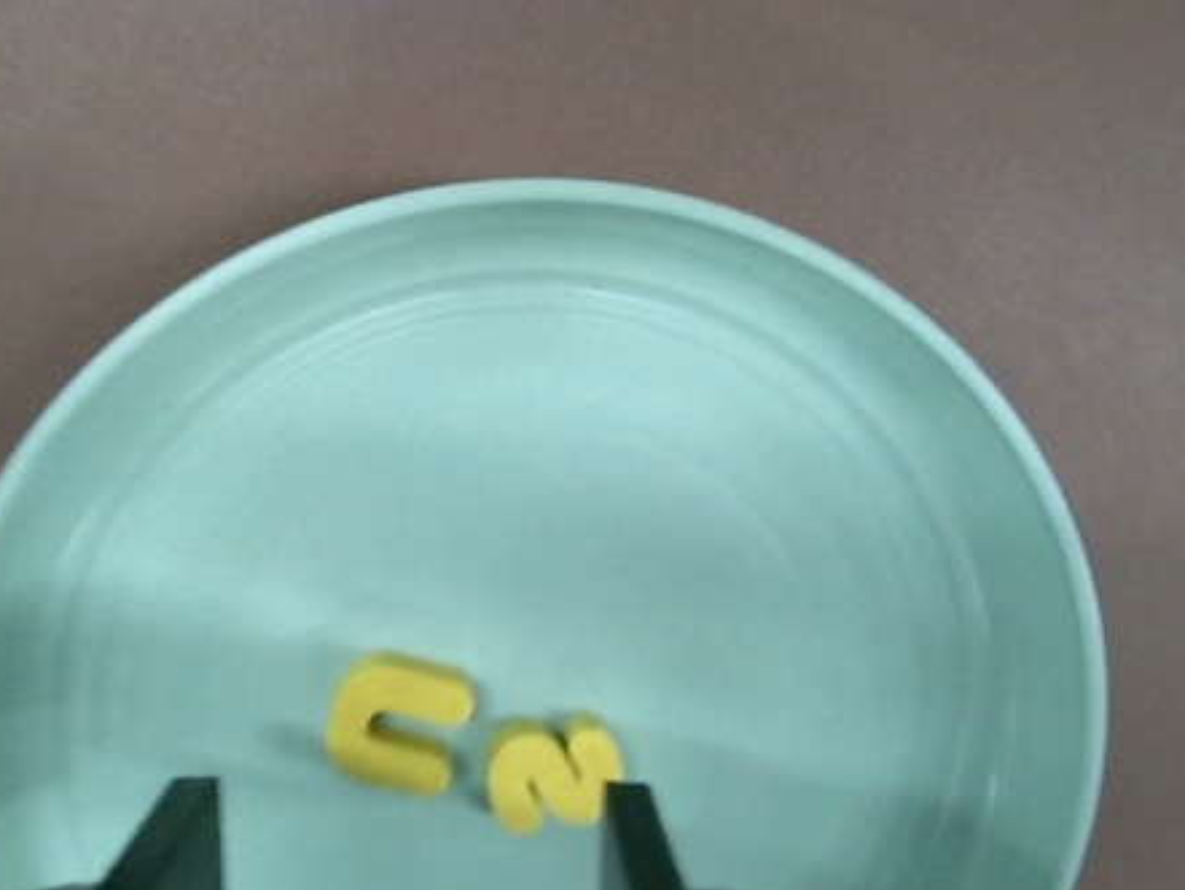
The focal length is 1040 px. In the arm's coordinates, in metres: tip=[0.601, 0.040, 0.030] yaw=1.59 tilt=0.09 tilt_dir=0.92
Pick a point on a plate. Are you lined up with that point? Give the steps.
Plate: pixel (605, 450)
Spot straight below the gripper: (414, 759)
Offset right in the image ≈ 0.036 m
Offset up in the image ≈ 0.055 m
Image right, in the arm's axes = (cos(yaw), sin(yaw)) = (cos(1.59), sin(1.59)) = (-0.019, 1.000)
Image up, in the arm's axes = (-sin(yaw), cos(yaw)) = (-1.000, -0.019)
Move = offset right * image right + offset up * image up = 0.036 * (-0.019, 1.000) + 0.055 * (-1.000, -0.019) = (-0.056, 0.035) m
New position = tip + move = (0.601, 0.040) + (-0.056, 0.035) = (0.545, 0.075) m
Distance to move = sqrt((-0.056)^2 + 0.035^2) = 0.066 m
Lined up (within 0.02 m)? 0.066 >= 0.02, so no
